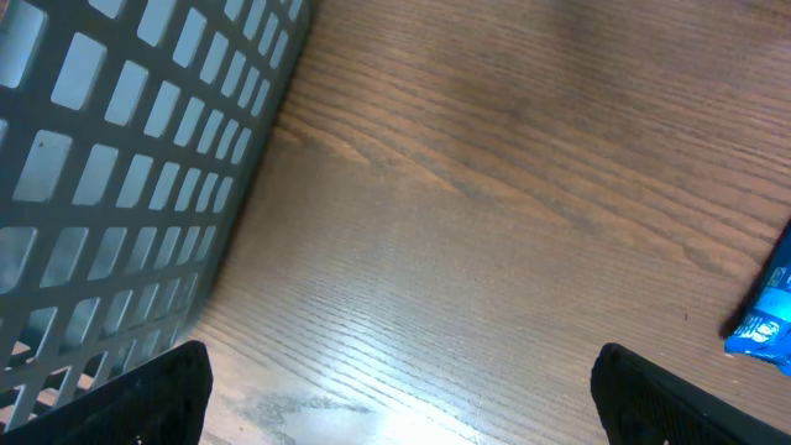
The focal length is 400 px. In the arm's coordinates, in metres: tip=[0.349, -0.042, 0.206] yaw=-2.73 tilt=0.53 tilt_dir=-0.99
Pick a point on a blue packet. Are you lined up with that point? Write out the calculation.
Blue packet: pixel (759, 339)
Spot straight below the gripper: (425, 285)
Gap right in the image ≈ 0.225 m
Gap up in the image ≈ -0.030 m
Image right, in the arm's axes = (cos(yaw), sin(yaw)) = (cos(-2.73), sin(-2.73)) = (-0.916, -0.400)
Image up, in the arm's axes = (-sin(yaw), cos(yaw)) = (0.400, -0.916)
Move = gap right × image right + gap up × image up = 0.225 × (-0.916, -0.400) + (-0.030) × (0.400, -0.916) = (-0.218, -0.063) m
Target = tip + move = (0.349, -0.042) + (-0.218, -0.063) = (0.131, -0.105) m
Distance to move = √((-0.218)² + (-0.063)²) = 0.227 m
Lined up (within 0.02 m)? 0.227 ≥ 0.02, so no
